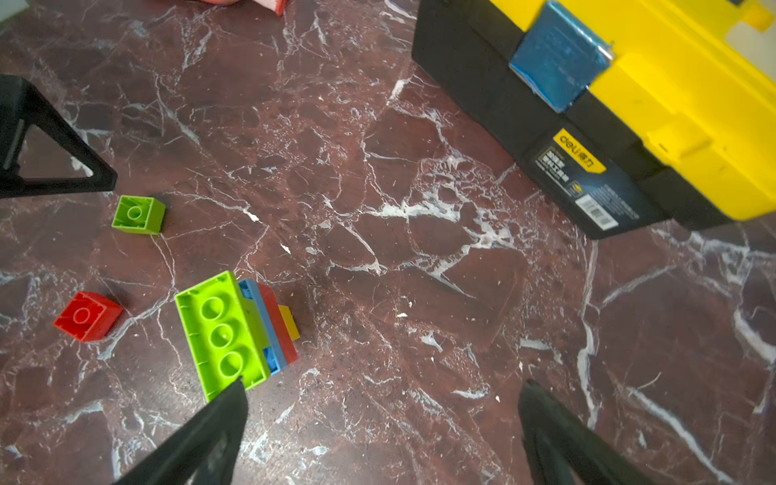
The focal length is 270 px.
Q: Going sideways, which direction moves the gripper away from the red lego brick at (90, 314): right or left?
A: right
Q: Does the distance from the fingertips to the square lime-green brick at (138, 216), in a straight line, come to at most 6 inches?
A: no
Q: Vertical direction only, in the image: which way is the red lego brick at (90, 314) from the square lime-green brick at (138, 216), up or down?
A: down
